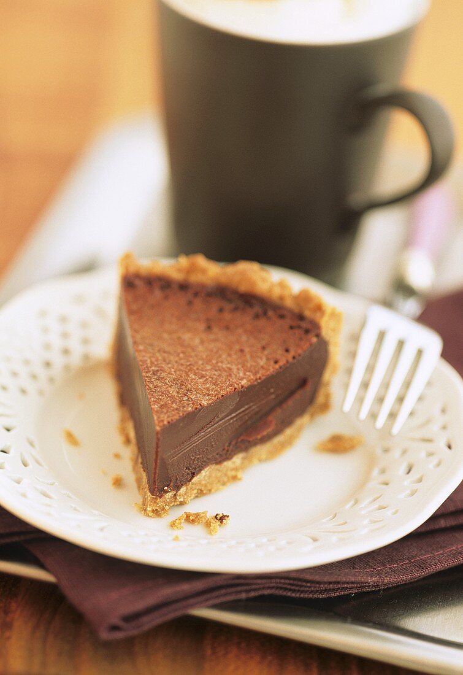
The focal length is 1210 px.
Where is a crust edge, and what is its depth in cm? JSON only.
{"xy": [248, 285], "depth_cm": 50.3}
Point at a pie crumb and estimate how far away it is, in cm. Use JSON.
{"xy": [200, 520], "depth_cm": 43.9}
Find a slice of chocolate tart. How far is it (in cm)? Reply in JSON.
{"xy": [215, 371], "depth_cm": 46.6}
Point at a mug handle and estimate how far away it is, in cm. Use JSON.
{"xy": [428, 125], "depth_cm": 50.8}
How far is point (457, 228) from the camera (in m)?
0.636
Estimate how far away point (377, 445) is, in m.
0.479
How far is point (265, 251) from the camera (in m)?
0.560
